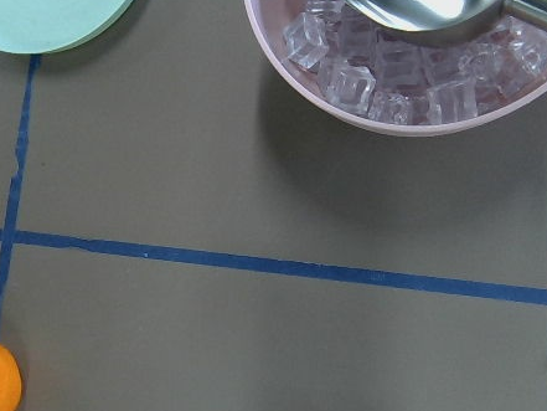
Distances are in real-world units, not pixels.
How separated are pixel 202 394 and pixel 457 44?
0.28 m

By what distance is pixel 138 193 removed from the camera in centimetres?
42.8

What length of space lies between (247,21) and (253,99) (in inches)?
2.32

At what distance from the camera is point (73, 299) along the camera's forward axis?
1.401ft

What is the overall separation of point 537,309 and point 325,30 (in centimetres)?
22.3

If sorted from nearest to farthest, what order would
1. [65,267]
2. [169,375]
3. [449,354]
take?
[449,354] → [169,375] → [65,267]

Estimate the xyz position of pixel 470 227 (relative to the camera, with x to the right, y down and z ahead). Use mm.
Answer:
(131, 15, 377)

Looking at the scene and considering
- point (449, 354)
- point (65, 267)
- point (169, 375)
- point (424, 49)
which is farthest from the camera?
point (65, 267)

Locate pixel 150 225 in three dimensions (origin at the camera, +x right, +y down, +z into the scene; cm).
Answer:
(-9.0, 1.5, 42.2)

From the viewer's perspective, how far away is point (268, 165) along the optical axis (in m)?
0.41

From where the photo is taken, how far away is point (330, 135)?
405 millimetres

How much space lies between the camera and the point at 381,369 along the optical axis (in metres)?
0.38

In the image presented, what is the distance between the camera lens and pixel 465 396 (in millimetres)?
363

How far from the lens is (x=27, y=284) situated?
0.44 meters

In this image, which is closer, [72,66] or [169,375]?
[169,375]

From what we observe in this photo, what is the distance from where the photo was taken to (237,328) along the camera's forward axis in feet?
1.31

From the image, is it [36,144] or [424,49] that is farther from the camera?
[36,144]

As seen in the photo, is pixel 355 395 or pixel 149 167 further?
pixel 149 167

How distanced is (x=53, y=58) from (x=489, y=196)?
0.34 m

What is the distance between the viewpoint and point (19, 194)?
447 millimetres

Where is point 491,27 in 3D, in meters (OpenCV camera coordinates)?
(0.116, -0.094, 0.306)

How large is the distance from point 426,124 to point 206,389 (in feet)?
0.76

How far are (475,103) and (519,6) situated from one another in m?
0.06
